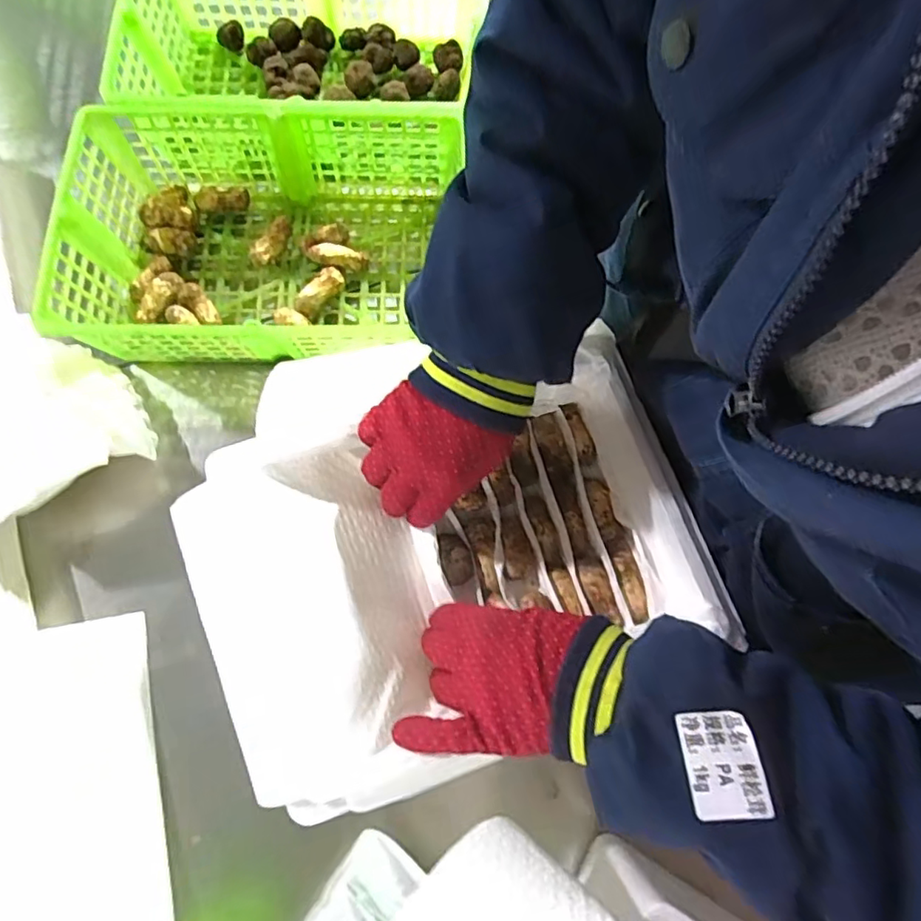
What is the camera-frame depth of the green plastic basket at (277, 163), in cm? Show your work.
Opposite edges: (47, 225), (427, 239)
Real size parallel to the image plane ≈ 35.2 cm
Apparent size = √((427 - 47)² + (239 - 225)²) = 380 px
Focal length ≈ 580 px
Distance = focal length × real size / apparent size = 580 × 35.2 / 380 = 53.7 cm
